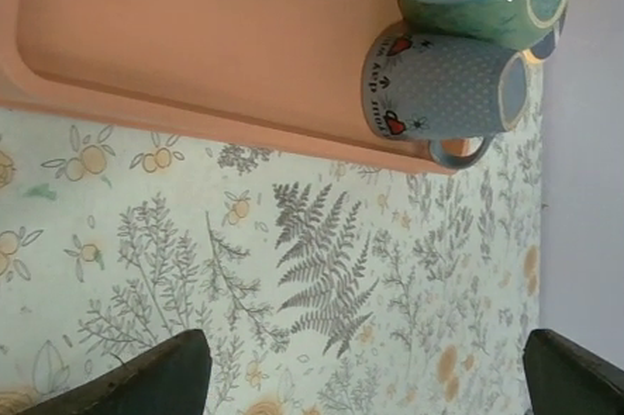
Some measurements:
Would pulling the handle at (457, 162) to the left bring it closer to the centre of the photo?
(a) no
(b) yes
b
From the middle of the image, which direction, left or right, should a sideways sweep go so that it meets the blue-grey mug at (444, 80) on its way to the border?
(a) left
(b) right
b
